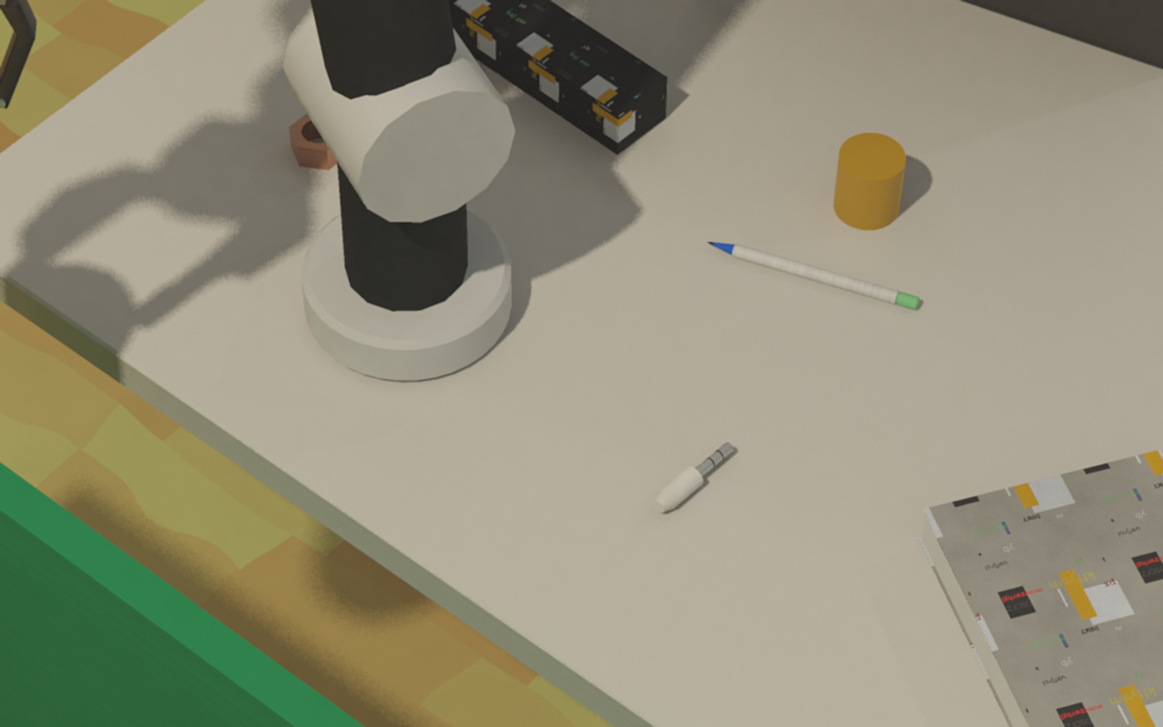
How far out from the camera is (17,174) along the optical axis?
184.5 centimetres

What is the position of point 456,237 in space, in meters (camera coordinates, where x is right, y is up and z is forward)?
(-0.071, 0.072, 1.708)

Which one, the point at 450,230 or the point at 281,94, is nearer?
the point at 450,230

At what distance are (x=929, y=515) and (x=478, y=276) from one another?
0.30 meters

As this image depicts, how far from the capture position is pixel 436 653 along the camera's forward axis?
242.0cm

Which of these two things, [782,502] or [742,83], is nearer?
[782,502]

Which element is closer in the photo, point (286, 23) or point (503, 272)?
point (503, 272)

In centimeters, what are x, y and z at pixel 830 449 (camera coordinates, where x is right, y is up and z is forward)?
(14.2, -4.9, 171.2)

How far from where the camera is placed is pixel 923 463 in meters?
1.71

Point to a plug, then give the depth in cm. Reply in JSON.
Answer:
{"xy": [688, 481], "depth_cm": 168.1}

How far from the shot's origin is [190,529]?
249.9 centimetres

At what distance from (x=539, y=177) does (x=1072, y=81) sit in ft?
1.15

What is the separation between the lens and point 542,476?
5.568ft

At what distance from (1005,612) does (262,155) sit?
0.56 meters

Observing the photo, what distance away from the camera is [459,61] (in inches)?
63.55

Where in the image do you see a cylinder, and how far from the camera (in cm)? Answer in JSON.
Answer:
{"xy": [869, 181], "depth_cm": 179.1}

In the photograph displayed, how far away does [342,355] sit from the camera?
1.74m

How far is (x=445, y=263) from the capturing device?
1713 mm

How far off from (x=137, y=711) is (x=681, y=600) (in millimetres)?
330
